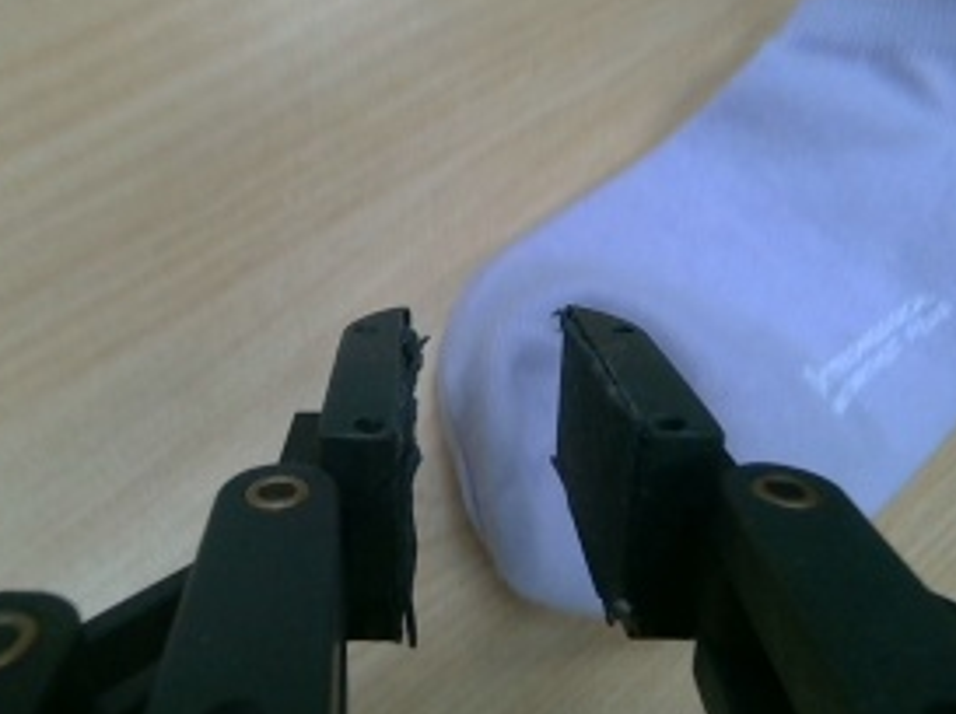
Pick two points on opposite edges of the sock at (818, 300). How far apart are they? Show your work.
Physical size ≈ 8.4 cm
Opposite edges: (684, 131), (934, 446)
Size in pixels = √((934 − 684)² + (446 − 131)²) = 402 px
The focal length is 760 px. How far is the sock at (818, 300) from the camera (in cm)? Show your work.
Depth = focal length × physical size ÷ size in pixels = 760 × 8.4 ÷ 402 = 15.9 cm
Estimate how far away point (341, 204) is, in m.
0.166
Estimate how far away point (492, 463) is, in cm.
12.4
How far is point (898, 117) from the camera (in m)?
0.169
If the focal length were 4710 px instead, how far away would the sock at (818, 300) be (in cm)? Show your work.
Depth = focal length × physical size ÷ size in pixels = 4710 × 8.4 ÷ 402 = 98.4 cm
